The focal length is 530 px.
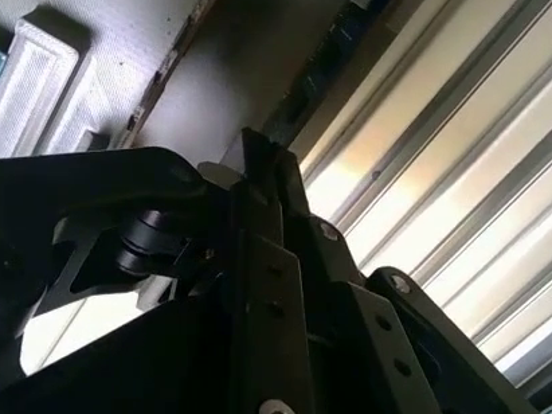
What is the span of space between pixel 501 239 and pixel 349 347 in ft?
0.430

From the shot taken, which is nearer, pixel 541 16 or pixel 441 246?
pixel 541 16

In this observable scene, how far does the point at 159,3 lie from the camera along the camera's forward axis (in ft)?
0.468

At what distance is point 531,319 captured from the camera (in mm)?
218

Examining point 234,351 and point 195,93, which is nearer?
point 234,351

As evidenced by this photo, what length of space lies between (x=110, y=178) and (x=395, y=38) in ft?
0.324

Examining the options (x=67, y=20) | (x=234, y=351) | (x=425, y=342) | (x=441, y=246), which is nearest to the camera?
(x=234, y=351)

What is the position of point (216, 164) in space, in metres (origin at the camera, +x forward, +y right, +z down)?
(0.133, -0.015, -0.011)

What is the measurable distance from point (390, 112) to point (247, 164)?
2.32 inches

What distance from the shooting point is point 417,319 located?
106 mm

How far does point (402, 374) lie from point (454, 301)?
5.43 inches

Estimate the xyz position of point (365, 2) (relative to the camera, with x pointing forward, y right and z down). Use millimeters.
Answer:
(131, 22, -51)

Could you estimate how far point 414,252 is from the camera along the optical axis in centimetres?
19.8

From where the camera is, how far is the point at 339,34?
0.150 meters

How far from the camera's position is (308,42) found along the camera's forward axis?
15.3 centimetres

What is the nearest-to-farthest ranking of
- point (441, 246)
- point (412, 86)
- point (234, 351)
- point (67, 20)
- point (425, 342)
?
1. point (234, 351)
2. point (425, 342)
3. point (67, 20)
4. point (412, 86)
5. point (441, 246)

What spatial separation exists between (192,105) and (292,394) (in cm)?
10.9

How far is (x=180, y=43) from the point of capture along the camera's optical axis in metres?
0.147

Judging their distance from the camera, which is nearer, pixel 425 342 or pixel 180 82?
pixel 425 342

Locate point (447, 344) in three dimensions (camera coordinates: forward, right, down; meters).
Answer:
(0.102, 0.032, 0.026)

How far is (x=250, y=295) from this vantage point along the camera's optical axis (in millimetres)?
82

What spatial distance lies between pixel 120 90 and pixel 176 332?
0.096 m

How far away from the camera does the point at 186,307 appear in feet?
0.284
